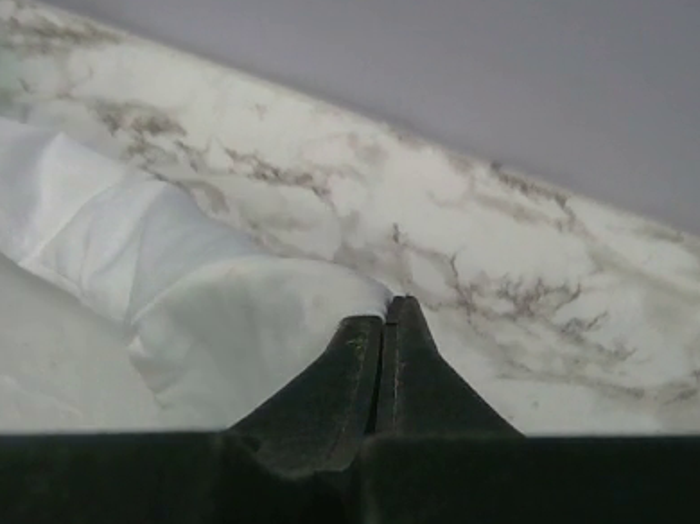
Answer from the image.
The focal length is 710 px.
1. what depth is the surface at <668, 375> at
It's about 467 millimetres away.
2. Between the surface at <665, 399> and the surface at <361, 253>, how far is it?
I'd say 239 millimetres.
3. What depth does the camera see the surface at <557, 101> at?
It's roughly 469 millimetres from the lens.
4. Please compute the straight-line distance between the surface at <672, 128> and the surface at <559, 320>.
Roughly 154 millimetres in a straight line.
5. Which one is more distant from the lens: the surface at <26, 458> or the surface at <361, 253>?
That's the surface at <361, 253>.
